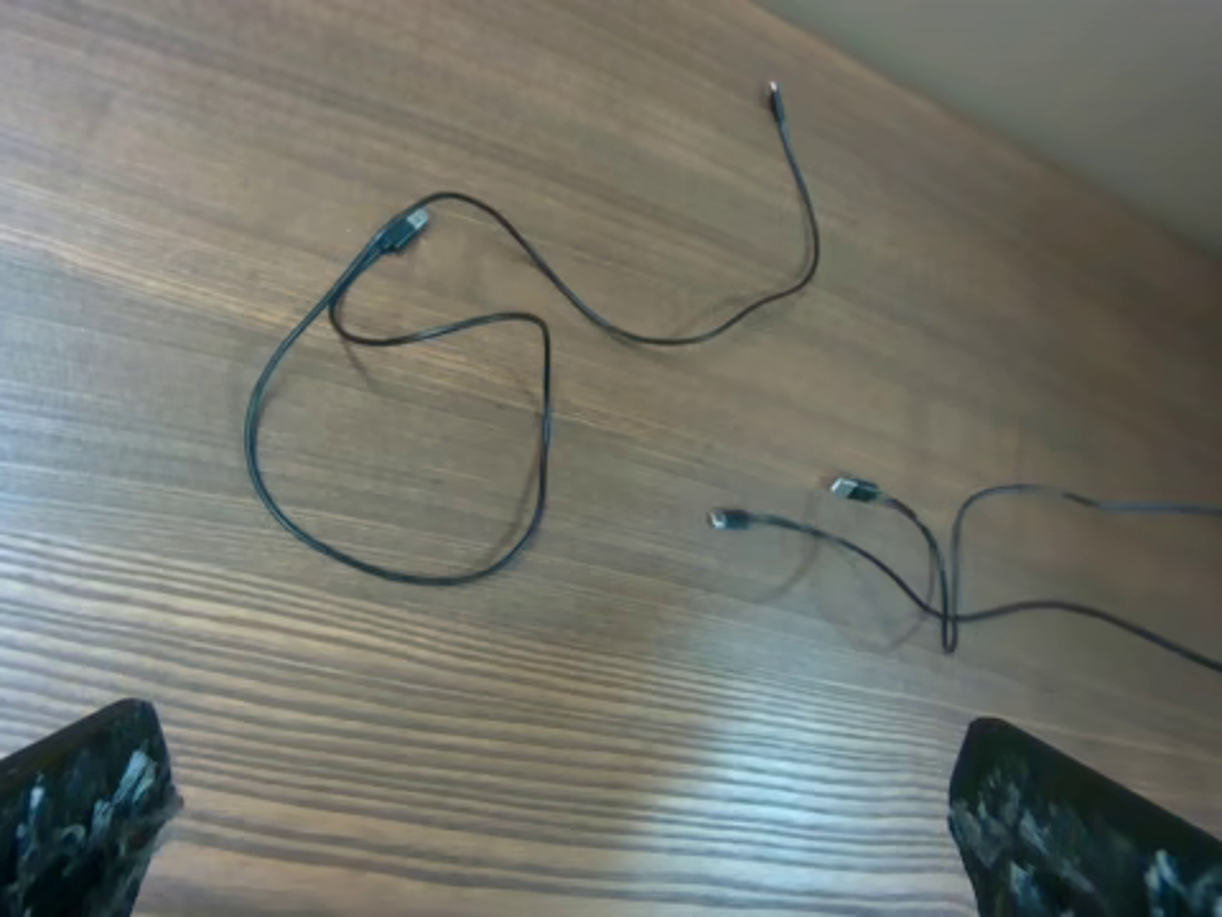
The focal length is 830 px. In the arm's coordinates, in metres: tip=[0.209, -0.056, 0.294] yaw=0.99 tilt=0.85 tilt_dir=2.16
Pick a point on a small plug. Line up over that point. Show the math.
Small plug: pixel (731, 520)
Where the gripper would land: (285, 725)
Gap right in the image ≈ 0.245 m
Gap up in the image ≈ 0.120 m
Image right, in the arm's axes = (cos(yaw), sin(yaw)) = (cos(0.99), sin(0.99)) = (0.549, 0.836)
Image up, in the arm's axes = (-sin(yaw), cos(yaw)) = (-0.836, 0.549)
Move = gap right · image right + gap up · image up = 0.245 · (0.549, 0.836) + 0.120 · (-0.836, 0.549) = (0.034, 0.271) m
New position = tip + move = (0.209, -0.056) + (0.034, 0.271) = (0.243, 0.215) m
Length of the move = √(0.034² + 0.271²) = 0.273 m
Lined up to begin with (within 0.02 m)? 0.273 ≥ 0.02, so no
